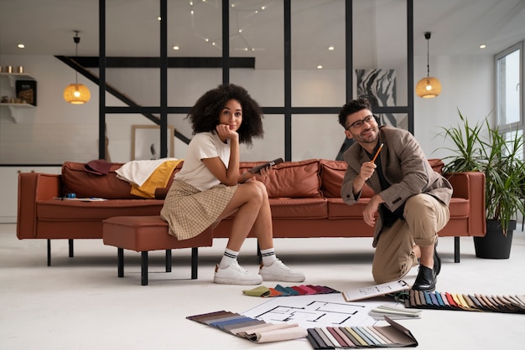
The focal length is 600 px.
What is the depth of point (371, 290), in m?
2.719
